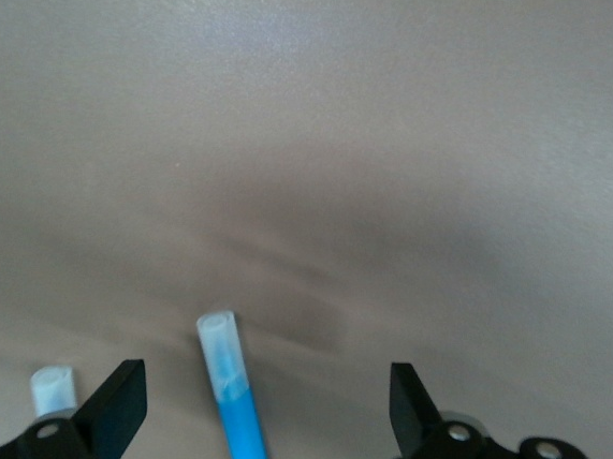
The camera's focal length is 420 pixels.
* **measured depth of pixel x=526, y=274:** 17 centimeters
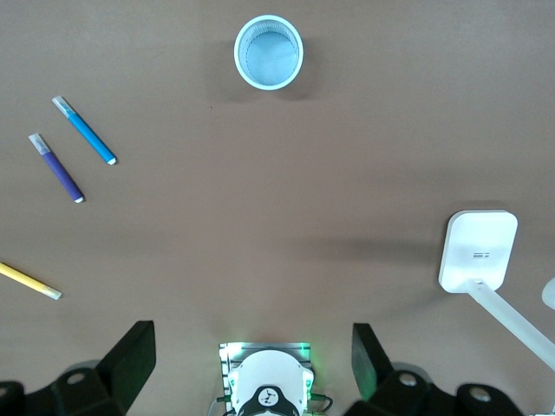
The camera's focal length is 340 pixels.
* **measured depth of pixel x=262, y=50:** 52 centimeters
